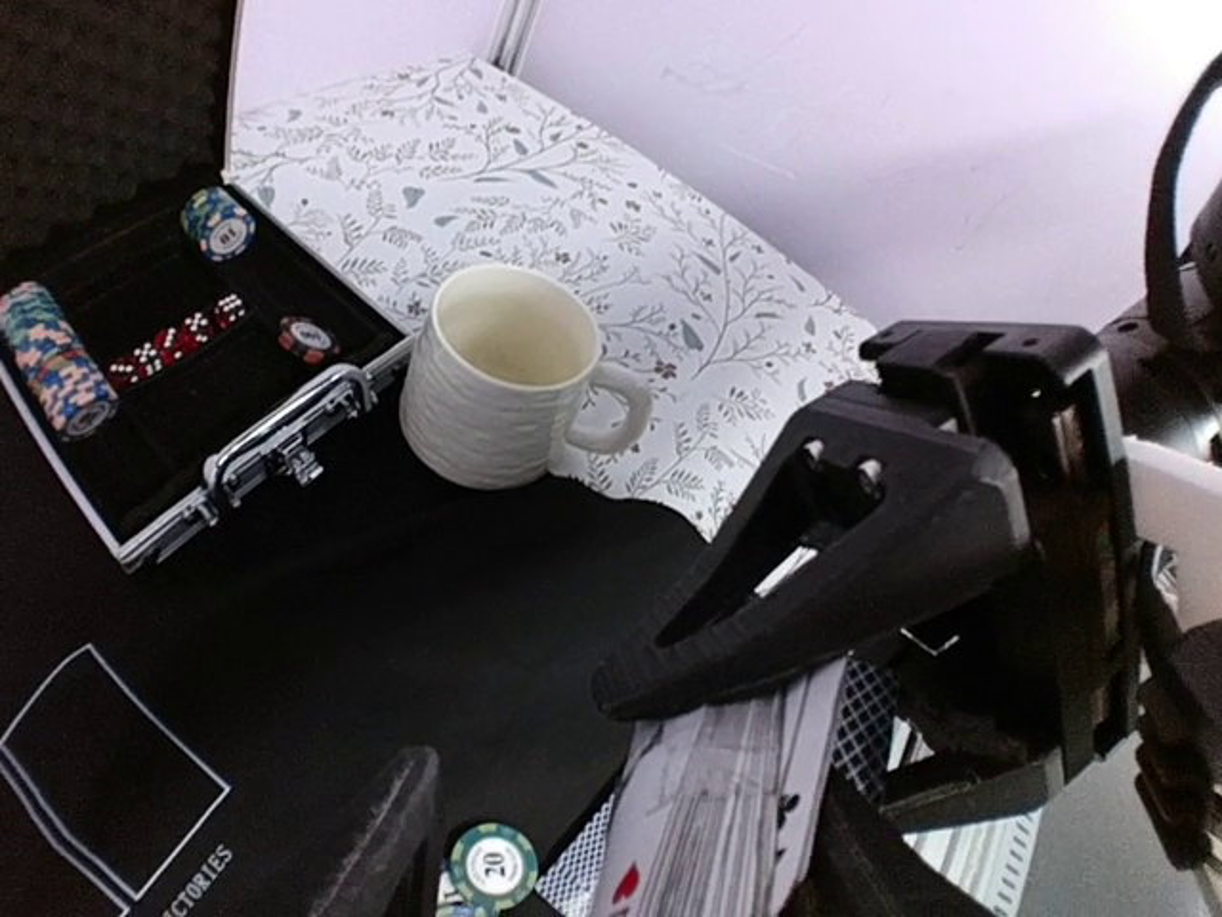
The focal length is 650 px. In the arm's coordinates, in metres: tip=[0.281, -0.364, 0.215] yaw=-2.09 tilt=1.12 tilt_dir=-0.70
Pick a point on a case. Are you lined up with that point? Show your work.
Case: at (117, 85)
Where the gripper would land if lowered vertically: (607, 778)
Offset right in the picture ≈ -0.268 m
Offset up in the picture ≈ 0.300 m
Picture right, in the arm's axes = (cos(yaw), sin(yaw)) = (cos(-2.09), sin(-2.09)) = (-0.496, -0.868)
Picture up, in the arm's axes = (-sin(yaw), cos(yaw)) = (0.868, -0.496)
Move = offset right × picture right + offset up × picture up = -0.268 × (-0.496, -0.868) + 0.300 × (0.868, -0.496) = (0.393, 0.084) m
New position = tip + move = (0.281, -0.364) + (0.393, 0.084) = (0.674, -0.280) m
Length of the move = √(0.393² + 0.084²) = 0.402 m
Lined up (within 0.02 m)? 0.402 ≥ 0.02, so no
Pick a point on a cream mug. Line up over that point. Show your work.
Cream mug: at (527, 390)
Where the gripper would land if lowered vertically: (607, 778)
Offset right in the picture ≈ 0.005 m, after correcting for the viewing angle (in raw pixels, the point is left of the landing spot)
Offset up in the picture ≈ 0.186 m
Picture right, in the arm's axes = (cos(yaw), sin(yaw)) = (cos(-2.09), sin(-2.09)) = (-0.496, -0.868)
Picture up, in the arm's axes = (-sin(yaw), cos(yaw)) = (0.868, -0.496)
Move = offset right × picture right + offset up × picture up = 0.005 × (-0.496, -0.868) + 0.186 × (0.868, -0.496) = (0.159, -0.097) m
New position = tip + move = (0.281, -0.364) + (0.159, -0.097) = (0.440, -0.461) m
Length of the move = √(0.159² + (-0.097)²) = 0.186 m
Already lined up (within 0.02 m)? 0.186 ≥ 0.02, so no
